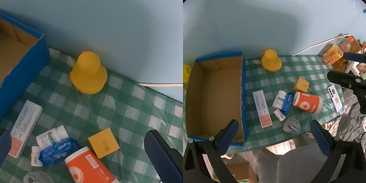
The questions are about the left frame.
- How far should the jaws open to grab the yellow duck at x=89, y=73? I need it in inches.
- around 3.4 inches
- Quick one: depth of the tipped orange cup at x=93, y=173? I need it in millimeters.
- around 262 millimeters
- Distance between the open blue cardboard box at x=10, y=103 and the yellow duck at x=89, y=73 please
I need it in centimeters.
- around 19.9 centimeters
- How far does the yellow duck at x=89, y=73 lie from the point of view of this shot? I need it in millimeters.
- around 346 millimeters
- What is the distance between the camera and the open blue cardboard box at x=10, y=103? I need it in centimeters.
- around 35.5 centimeters
